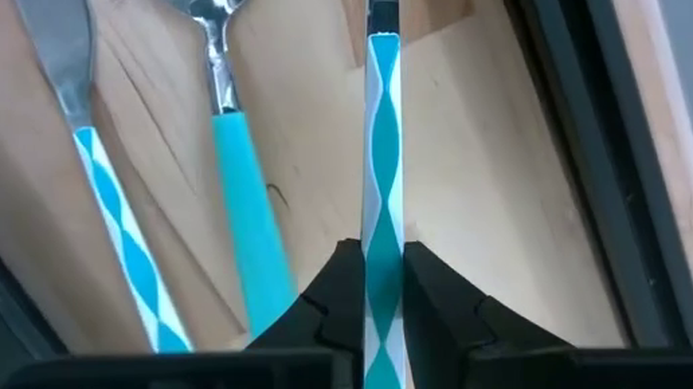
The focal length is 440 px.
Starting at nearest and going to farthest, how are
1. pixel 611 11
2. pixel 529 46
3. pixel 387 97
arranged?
pixel 387 97 < pixel 611 11 < pixel 529 46

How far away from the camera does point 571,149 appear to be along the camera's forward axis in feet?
0.50

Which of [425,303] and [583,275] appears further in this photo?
[583,275]

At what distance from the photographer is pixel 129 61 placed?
146mm

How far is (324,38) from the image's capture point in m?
0.14

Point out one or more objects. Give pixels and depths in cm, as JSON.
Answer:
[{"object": "teal-and-white striped handle", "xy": [380, 153], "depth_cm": 10.2}, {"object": "knife", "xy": [70, 73], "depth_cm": 14.2}, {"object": "spoon", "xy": [214, 44], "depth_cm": 14.0}]

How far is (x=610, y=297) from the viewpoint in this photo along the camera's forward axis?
17.0 cm

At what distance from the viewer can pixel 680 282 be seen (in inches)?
6.01

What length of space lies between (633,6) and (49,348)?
0.24m

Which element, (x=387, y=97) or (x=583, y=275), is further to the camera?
(x=583, y=275)

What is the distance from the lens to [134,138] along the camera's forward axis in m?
0.15

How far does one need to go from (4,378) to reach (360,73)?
0.632 feet

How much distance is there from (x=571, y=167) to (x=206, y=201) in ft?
0.44

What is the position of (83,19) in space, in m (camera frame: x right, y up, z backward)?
(-0.084, 0.056, -0.139)

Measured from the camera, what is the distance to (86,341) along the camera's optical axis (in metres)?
0.17

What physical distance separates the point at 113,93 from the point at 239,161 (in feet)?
0.17

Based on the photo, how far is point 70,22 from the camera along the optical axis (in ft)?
0.45

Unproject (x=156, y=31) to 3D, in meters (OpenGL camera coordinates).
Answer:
(-0.063, 0.054, -0.143)
